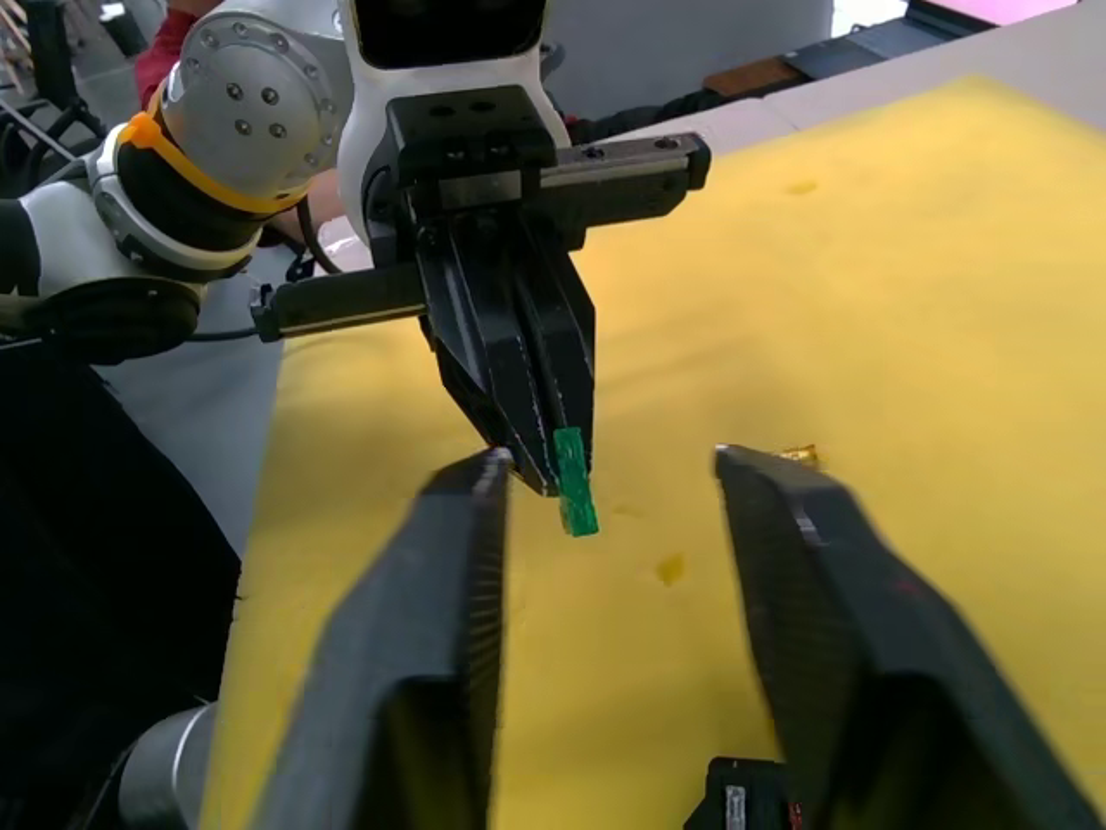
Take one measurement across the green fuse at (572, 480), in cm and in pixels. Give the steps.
True span ≈ 1.9 cm
Opposite edges: (563, 427), (583, 536)
Apparent span = √((583 − 563)² + (536 − 427)²) = 111 px
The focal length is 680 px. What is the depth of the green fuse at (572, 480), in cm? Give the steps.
Depth = focal length × true span ÷ apparent span = 680 × 1.9 ÷ 111 = 11.6 cm
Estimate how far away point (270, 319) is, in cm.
15.6
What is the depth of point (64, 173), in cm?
27.9
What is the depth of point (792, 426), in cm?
28.6
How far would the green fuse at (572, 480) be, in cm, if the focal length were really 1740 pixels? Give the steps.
Depth = focal length × true span ÷ apparent span = 1740 × 1.9 ÷ 111 = 29.8 cm
